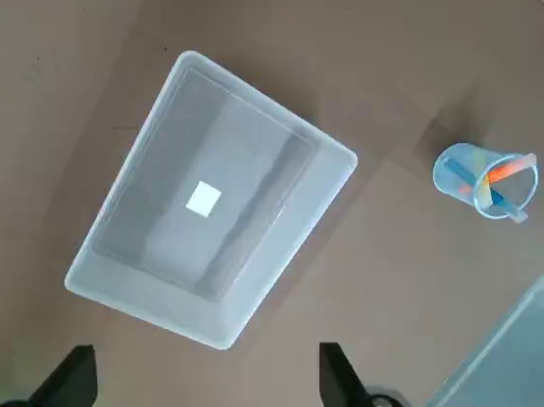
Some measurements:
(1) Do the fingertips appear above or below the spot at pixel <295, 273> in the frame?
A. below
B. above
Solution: A
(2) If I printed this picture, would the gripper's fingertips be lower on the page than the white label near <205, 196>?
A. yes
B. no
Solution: A
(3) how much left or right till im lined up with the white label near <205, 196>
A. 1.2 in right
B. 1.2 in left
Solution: B
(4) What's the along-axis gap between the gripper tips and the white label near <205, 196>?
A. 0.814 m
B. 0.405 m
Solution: B
